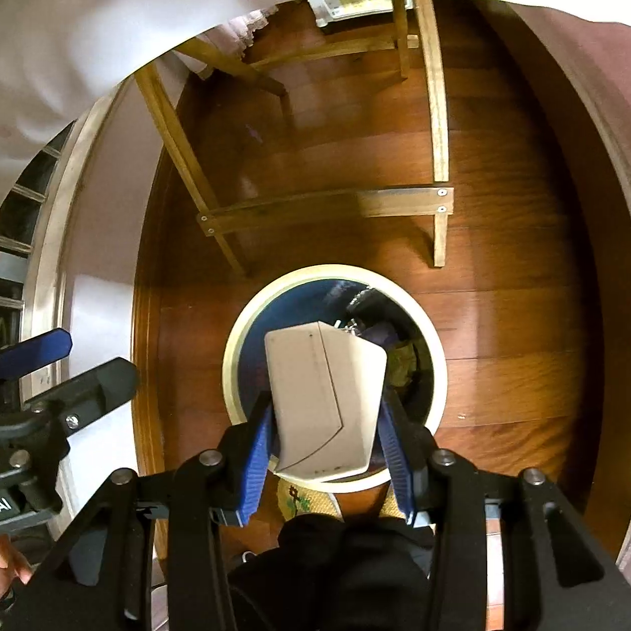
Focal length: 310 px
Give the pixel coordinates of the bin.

column 241, row 324

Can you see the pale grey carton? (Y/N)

Y

